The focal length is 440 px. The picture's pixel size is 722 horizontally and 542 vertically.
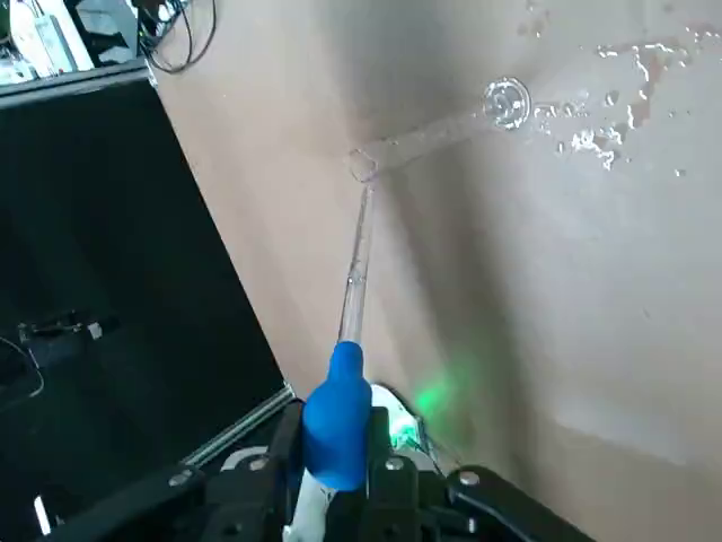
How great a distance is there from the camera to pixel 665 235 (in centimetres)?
44.6

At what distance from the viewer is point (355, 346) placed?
0.577 ft

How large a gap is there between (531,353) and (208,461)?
119.9 cm

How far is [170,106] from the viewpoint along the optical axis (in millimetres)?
1269

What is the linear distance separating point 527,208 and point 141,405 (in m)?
1.268

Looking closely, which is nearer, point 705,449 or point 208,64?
point 705,449

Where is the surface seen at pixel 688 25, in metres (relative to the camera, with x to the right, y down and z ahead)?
(0.272, -0.207, 0.363)

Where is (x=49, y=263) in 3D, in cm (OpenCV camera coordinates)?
(-84.6, -2.5, 116.9)

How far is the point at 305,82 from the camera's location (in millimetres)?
768

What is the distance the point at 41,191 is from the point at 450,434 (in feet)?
3.948

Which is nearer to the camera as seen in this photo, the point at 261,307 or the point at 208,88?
the point at 208,88

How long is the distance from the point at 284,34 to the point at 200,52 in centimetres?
35.7

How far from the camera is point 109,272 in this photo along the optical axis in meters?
1.252

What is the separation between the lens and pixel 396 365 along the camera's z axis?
0.959 metres

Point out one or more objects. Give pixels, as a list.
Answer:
- pipette (358, 254)
- cylinder (434, 134)

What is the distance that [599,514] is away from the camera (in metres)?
0.690

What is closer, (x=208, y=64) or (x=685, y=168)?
(x=685, y=168)

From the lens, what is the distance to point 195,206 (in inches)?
54.73
